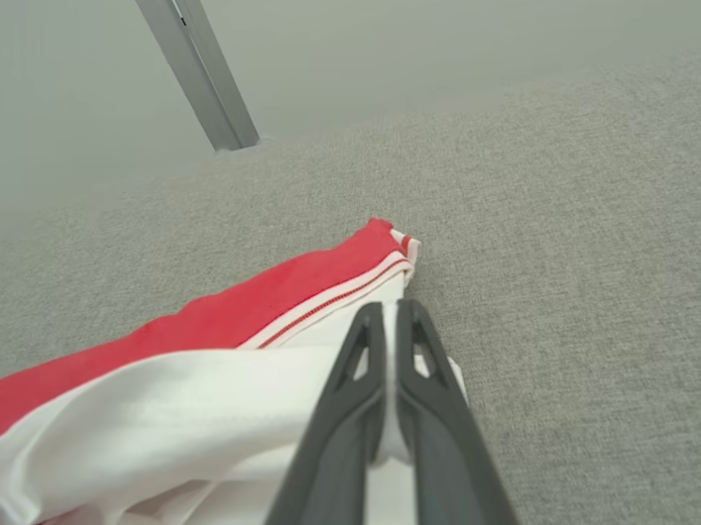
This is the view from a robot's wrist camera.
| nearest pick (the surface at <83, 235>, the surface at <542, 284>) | surface at <542, 284> |
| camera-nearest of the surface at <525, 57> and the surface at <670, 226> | surface at <670, 226> |
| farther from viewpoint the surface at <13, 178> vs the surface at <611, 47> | surface at <13, 178> |
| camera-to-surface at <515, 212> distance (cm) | 23.3 |
